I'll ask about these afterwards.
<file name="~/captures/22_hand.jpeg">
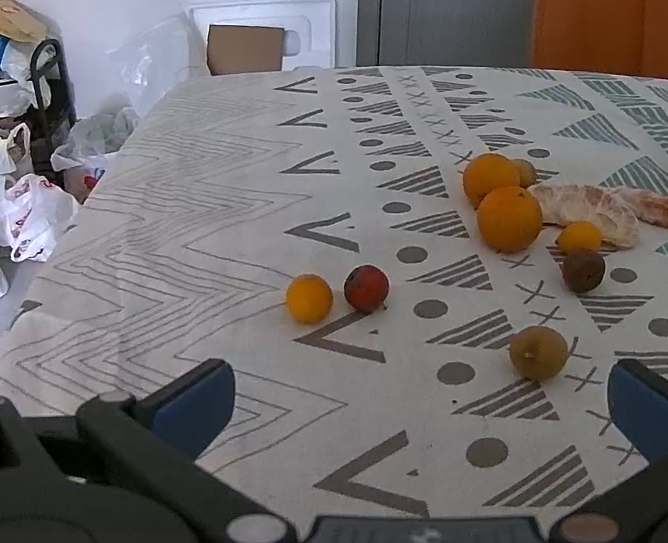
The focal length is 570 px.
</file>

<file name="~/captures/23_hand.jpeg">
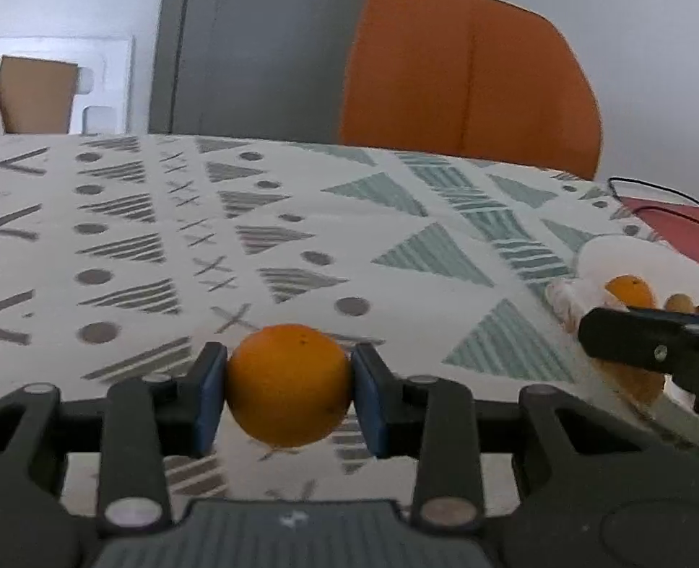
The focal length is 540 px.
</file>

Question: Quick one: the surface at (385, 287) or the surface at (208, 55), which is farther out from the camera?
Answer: The surface at (208, 55)

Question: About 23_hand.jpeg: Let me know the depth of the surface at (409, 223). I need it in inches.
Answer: 14.8 in

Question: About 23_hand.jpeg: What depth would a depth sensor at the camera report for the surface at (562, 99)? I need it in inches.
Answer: 31.0 in

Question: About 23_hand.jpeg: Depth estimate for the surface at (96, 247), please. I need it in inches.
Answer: 10.6 in

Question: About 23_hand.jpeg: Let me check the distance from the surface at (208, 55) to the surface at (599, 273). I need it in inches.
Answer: 56.5 in

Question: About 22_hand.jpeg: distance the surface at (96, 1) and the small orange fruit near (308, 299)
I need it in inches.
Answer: 68.1 in

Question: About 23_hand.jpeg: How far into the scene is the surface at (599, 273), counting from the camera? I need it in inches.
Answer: 13.0 in

